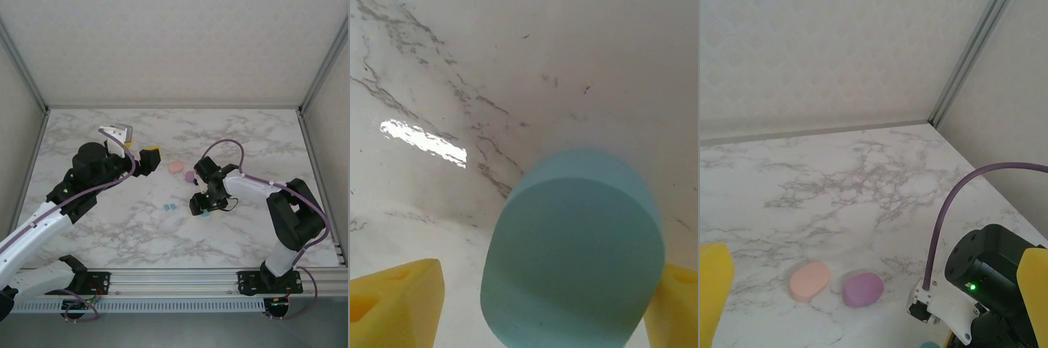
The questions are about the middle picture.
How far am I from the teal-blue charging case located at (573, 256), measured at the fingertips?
I estimate 0.021 m.
